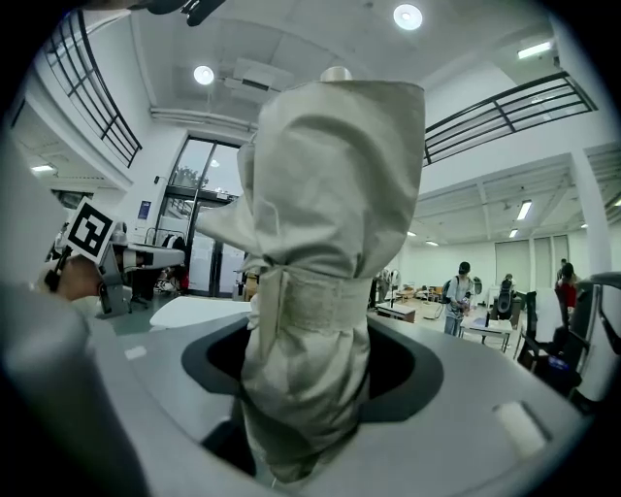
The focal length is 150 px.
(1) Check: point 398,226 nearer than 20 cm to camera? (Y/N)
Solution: Y
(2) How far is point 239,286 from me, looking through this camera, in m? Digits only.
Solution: 2.763
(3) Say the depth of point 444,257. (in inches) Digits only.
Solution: 161.7
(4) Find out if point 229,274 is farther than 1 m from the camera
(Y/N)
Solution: Y
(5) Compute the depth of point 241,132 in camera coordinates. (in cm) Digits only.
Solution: 314.7
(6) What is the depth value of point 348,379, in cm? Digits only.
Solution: 6.7
